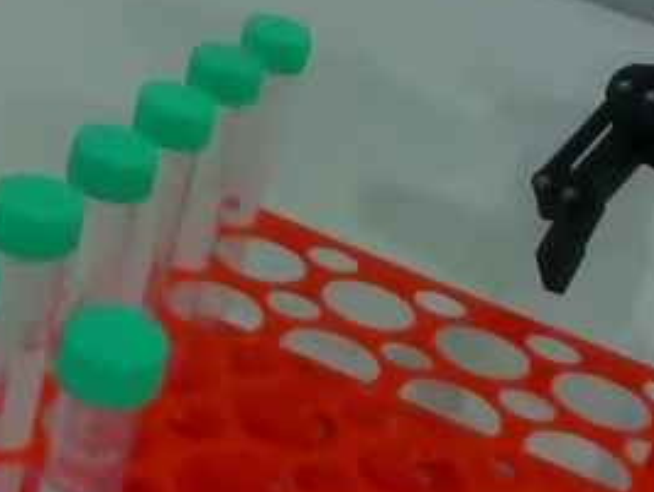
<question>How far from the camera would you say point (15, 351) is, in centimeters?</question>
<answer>Approximately 32.1 centimeters</answer>
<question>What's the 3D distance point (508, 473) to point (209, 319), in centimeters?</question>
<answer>Approximately 9.4 centimeters</answer>
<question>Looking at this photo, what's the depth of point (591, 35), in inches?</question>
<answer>Approximately 35.0 inches</answer>
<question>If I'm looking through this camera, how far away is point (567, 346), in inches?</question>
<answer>Approximately 18.1 inches</answer>
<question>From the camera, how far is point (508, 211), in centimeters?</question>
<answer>Approximately 65.4 centimeters</answer>
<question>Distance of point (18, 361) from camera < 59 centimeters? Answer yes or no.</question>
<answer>Yes</answer>
